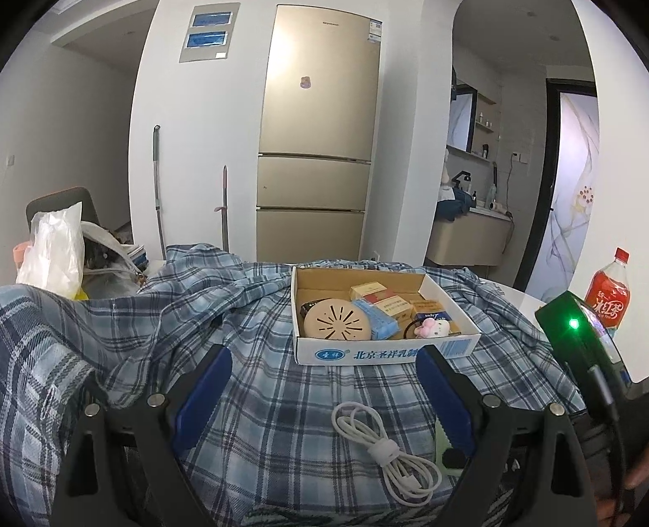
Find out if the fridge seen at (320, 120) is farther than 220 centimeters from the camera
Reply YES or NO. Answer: NO
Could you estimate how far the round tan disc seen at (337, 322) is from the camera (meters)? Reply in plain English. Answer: From where the picture was taken, the round tan disc seen at (337, 322) is about 0.299 meters away.
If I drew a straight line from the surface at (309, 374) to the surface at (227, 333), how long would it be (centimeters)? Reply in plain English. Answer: A string stretched from the surface at (309, 374) to the surface at (227, 333) would measure 10.6 centimeters.
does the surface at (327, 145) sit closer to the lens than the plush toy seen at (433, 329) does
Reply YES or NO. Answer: NO
